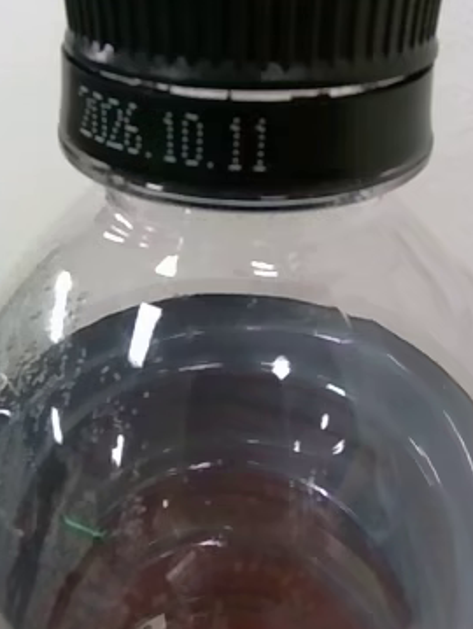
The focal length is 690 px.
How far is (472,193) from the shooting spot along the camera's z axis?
0.617 feet

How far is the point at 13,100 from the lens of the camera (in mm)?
284

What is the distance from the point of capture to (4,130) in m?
0.29

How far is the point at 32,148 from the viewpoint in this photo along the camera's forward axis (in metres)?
0.29
